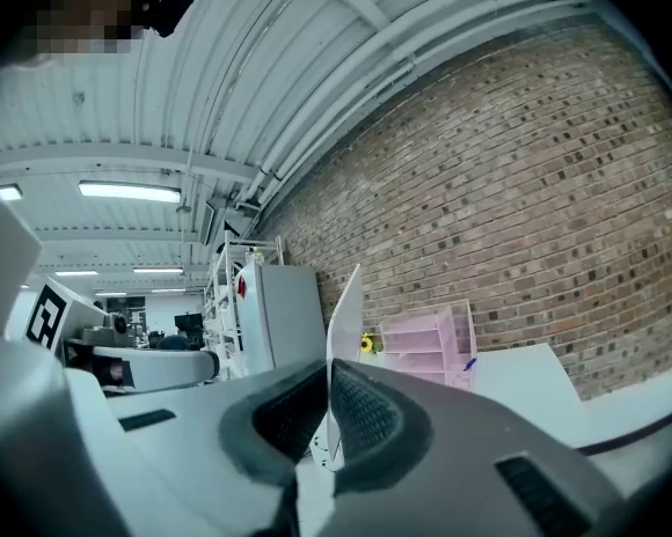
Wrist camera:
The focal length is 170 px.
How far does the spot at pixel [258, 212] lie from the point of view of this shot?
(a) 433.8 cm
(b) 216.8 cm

(b) 216.8 cm

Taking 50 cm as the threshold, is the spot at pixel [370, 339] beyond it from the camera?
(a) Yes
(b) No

(a) Yes

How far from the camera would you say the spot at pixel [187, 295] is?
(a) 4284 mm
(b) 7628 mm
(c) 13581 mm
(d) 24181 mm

(a) 4284 mm

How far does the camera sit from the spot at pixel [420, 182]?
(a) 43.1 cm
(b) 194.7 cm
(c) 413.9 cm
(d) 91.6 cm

(d) 91.6 cm

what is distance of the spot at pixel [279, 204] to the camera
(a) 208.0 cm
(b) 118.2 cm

(a) 208.0 cm

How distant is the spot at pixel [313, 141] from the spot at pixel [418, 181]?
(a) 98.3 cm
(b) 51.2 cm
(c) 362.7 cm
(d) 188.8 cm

(a) 98.3 cm

